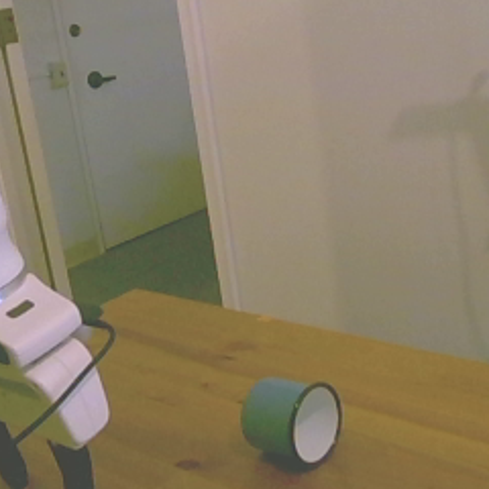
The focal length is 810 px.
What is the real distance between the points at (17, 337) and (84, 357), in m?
0.06
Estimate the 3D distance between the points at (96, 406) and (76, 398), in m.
0.02
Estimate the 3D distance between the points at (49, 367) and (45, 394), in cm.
2.0
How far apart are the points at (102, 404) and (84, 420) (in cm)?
2.0
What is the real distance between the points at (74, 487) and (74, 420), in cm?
9.8
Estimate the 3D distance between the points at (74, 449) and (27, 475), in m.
0.12
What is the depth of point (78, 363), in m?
0.60
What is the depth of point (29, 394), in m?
0.62
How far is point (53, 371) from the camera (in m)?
0.59
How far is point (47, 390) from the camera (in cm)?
58.7
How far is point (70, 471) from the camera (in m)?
0.65
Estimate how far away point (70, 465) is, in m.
0.65
